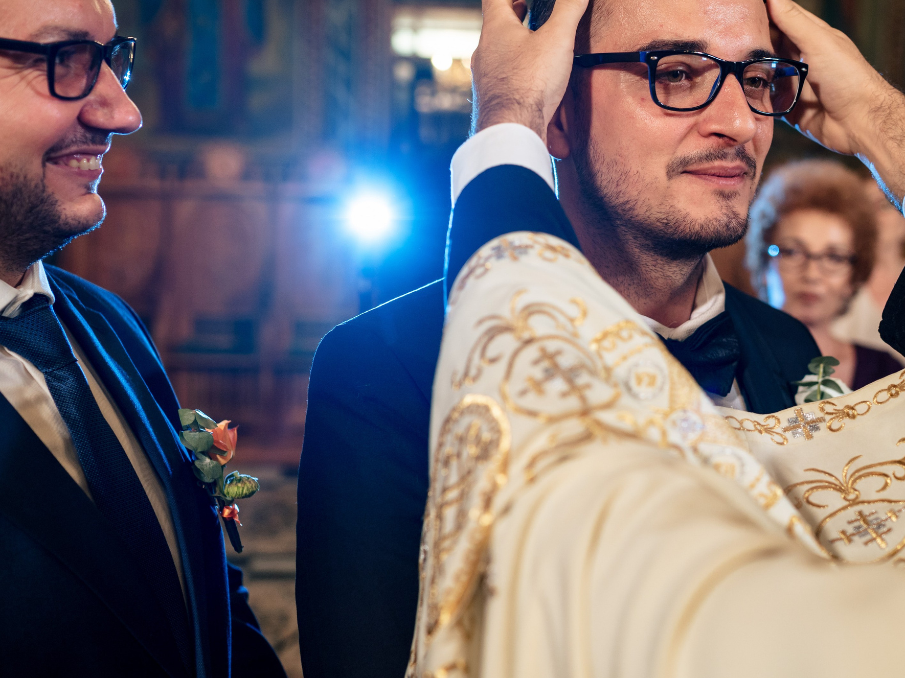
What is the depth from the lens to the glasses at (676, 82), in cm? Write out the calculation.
Edge pixels: (573, 61), (805, 80)
Actual size across the line of sight ~ 17.3 cm
Size in the image = sqrt((805 - 573)**2 + (80 - 61)**2) = 233 px
Focal length ~ 1270 px
Distance from the camera = focal length * actual size / size in the image = 1270 * 17.3 / 233 = 94.3 cm
